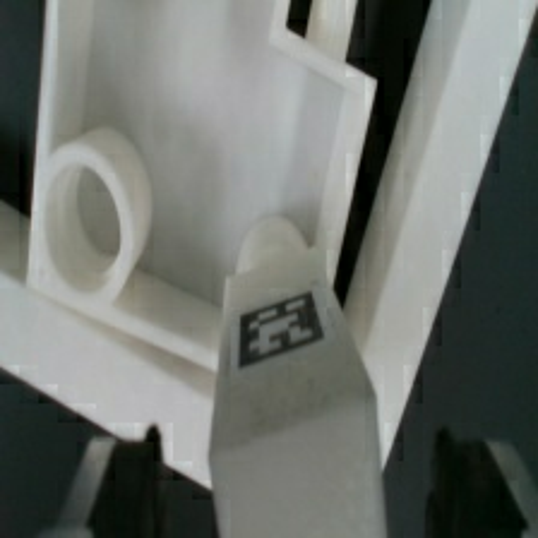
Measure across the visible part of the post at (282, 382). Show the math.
Actual size: about 3.1 cm
Edges: (218, 387), (366, 376)
Size in pixels = sqrt((366 - 218)^2 + (387 - 376)^2) = 148 px
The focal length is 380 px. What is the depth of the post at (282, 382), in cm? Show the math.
Depth = focal length * actual size / size in pixels = 380 * 3.1 / 148 = 8.0 cm
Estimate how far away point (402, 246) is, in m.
0.134
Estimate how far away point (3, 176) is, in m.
0.150
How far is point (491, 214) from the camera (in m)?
0.162
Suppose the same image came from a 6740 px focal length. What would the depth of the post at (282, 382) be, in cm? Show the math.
Depth = focal length * actual size / size in pixels = 6740 * 3.1 / 148 = 141.2 cm
